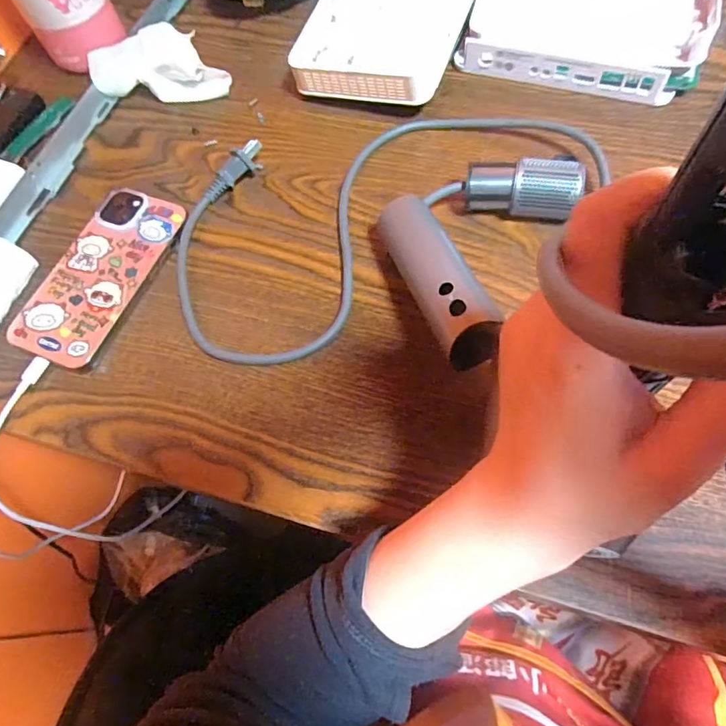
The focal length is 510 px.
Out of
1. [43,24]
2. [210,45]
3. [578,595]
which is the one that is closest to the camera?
[578,595]

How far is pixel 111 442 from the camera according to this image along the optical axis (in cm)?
33.1

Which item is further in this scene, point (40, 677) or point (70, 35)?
point (40, 677)

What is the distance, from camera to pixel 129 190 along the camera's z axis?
39.6 cm

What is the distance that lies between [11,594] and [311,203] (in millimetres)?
704

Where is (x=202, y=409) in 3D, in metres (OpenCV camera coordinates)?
(-0.104, 0.030, 0.333)

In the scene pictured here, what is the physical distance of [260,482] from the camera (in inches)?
12.23

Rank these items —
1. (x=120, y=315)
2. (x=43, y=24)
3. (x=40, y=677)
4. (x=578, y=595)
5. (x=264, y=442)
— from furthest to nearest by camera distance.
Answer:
(x=40, y=677) > (x=43, y=24) > (x=120, y=315) > (x=264, y=442) > (x=578, y=595)

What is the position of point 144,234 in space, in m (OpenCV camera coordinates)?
(-0.160, -0.094, 0.378)

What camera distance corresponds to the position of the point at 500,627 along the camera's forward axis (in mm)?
397

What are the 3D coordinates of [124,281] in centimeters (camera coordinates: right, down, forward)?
(-16.8, -5.7, 36.4)

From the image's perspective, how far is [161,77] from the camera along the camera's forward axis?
42.4cm

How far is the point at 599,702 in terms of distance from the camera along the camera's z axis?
0.35 meters

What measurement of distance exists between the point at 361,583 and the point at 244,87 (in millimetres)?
412

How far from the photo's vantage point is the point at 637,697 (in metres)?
0.39

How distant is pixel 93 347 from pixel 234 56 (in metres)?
0.29

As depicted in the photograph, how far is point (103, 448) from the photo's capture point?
33.0 centimetres

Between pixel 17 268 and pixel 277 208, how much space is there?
189 mm

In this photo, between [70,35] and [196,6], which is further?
[196,6]

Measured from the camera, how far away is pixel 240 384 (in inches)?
13.33

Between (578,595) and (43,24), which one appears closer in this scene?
(578,595)

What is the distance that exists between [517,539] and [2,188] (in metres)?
0.43

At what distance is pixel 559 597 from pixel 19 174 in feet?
1.55
